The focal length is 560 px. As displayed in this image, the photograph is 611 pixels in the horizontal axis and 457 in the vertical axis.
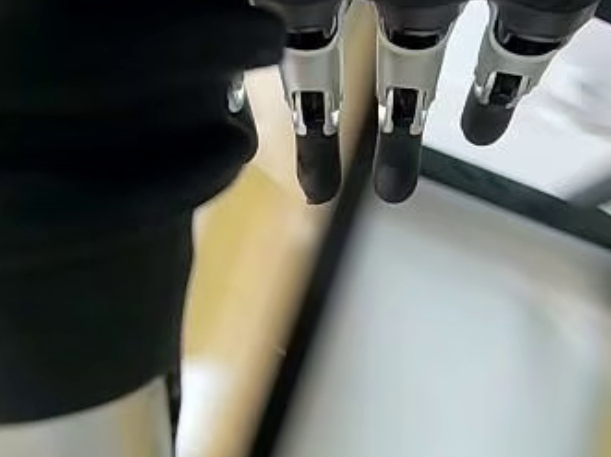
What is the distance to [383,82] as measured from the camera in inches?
5.10

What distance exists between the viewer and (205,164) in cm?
5.8

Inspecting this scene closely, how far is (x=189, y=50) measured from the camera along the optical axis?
0.05 meters

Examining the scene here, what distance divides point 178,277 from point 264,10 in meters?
0.03

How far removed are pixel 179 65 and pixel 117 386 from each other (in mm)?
33

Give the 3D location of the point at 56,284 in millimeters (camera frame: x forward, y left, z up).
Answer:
(52, 22, -5)

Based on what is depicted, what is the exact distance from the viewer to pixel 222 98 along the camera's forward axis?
59mm

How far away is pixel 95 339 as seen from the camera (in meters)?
0.06

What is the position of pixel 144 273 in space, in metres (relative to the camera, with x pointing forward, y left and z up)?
(0.057, 0.016, -0.004)

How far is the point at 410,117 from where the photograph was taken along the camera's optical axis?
5.55 inches

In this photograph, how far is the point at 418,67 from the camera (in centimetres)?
12.0

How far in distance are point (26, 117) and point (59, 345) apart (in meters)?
0.02

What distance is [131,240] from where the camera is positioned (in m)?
0.05

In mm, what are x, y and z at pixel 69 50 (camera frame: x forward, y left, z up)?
(46, 18, 14)

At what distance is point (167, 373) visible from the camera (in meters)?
0.07
